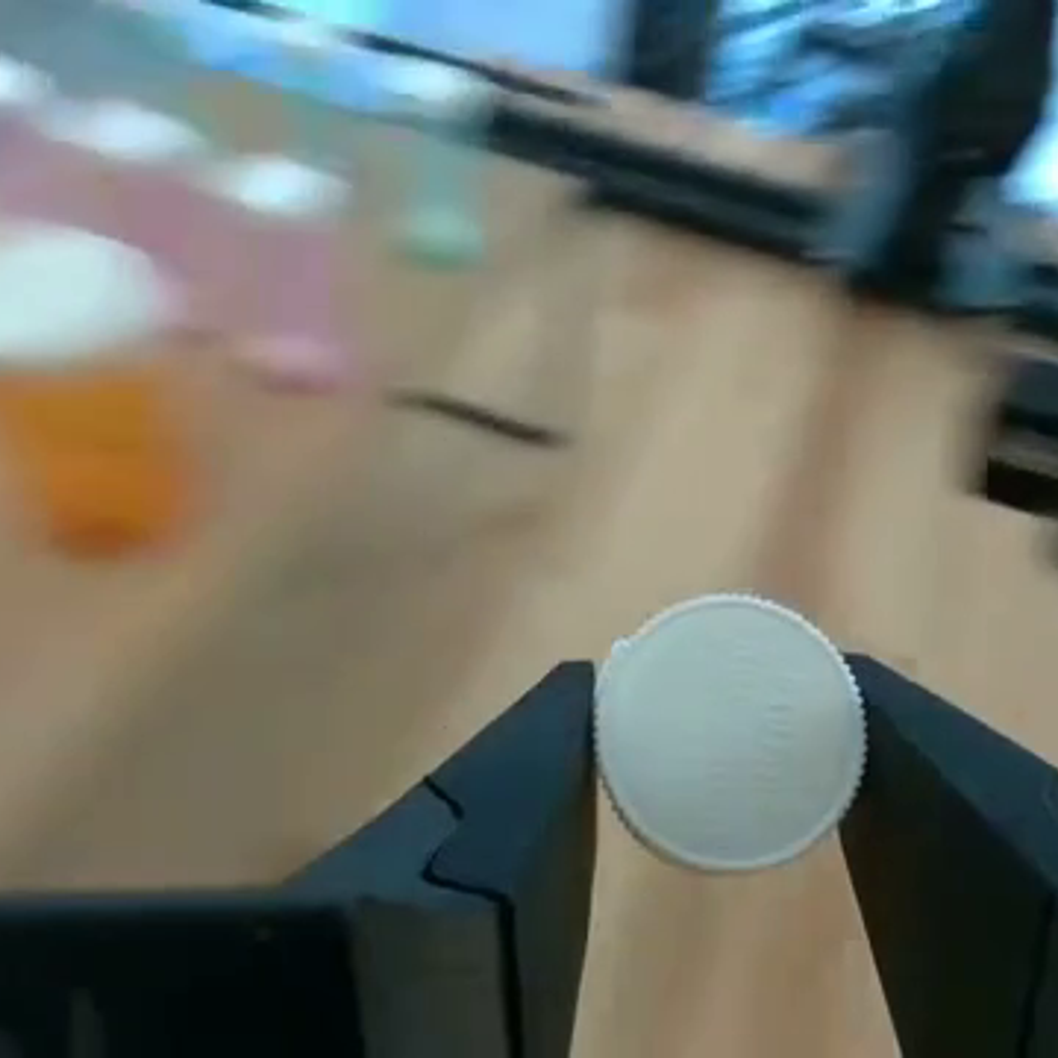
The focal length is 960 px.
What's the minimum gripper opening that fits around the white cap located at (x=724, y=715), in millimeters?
25 mm.
